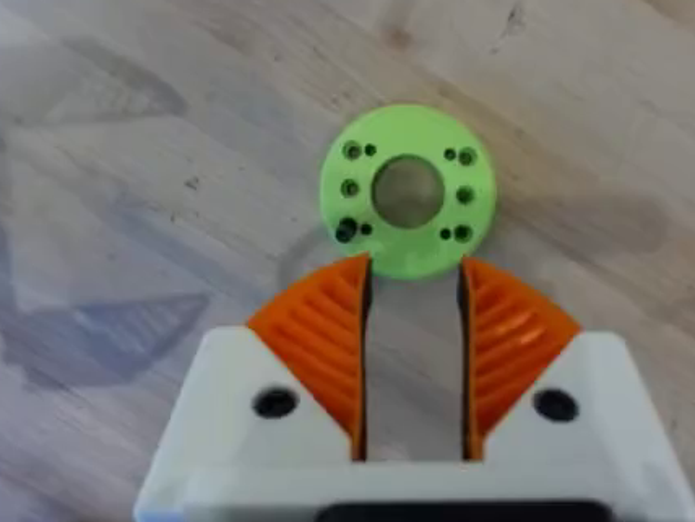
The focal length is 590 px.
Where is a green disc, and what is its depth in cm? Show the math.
Location: (397, 135)
Endpoints: (333, 143), (482, 238)
Size in pixels = sqrt((482 - 333)^2 + (238 - 143)^2) = 177 px
Physical size: about 8.8 cm
Distance from the camera = focal length * physical size / size in pixels = 590 * 8.8 / 177 = 29.3 cm
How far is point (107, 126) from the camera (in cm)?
31.1
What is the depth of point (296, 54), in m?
0.31
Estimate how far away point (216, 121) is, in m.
0.31
